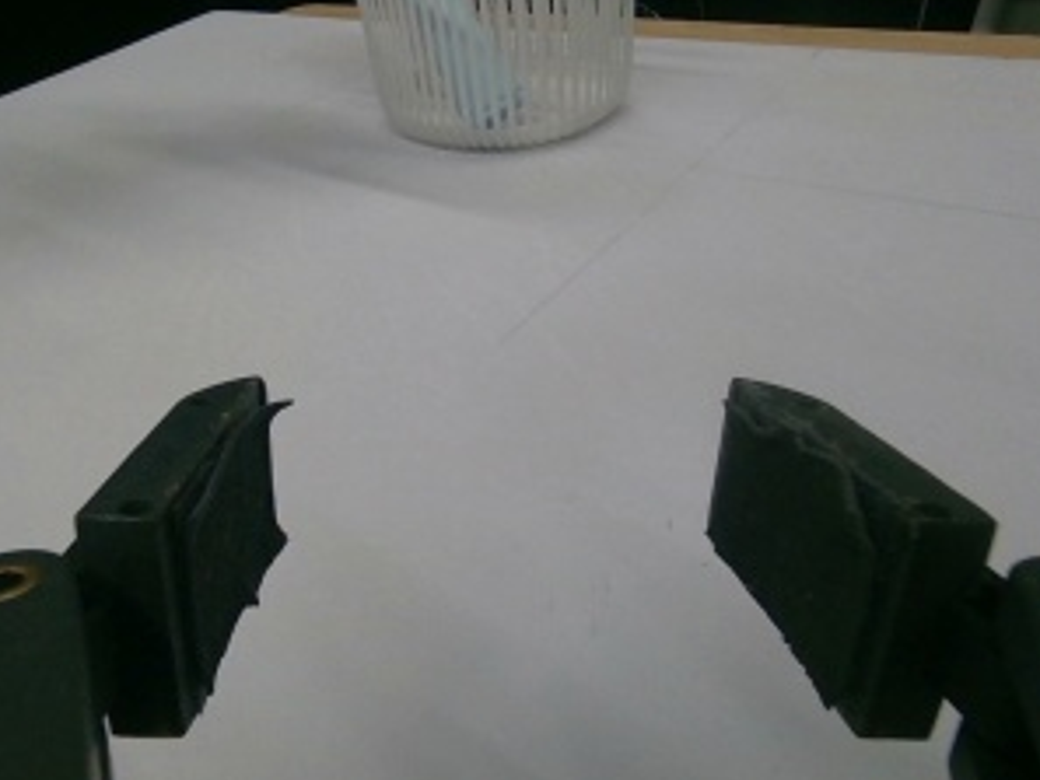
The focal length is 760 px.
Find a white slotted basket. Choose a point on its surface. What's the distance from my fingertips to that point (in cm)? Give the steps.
Where the fingertips would meet: at (493, 457), depth ≈ 11.2 cm
White slotted basket: at (498, 64), depth ≈ 31.8 cm
Forward = object depth - fingertip depth = 31.8 - 11.2 = 20.6 cm
Right of the fingertips ≈ 1.9 cm
Down from the fingertips ≈ -15.3 cm
Straight-line distance = √(forward² + right² + down²) = √(20.6² + 1.9² + (-15.3)²) = 25.7 cm
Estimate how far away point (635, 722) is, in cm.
14.3
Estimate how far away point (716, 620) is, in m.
0.156
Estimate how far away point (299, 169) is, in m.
0.365
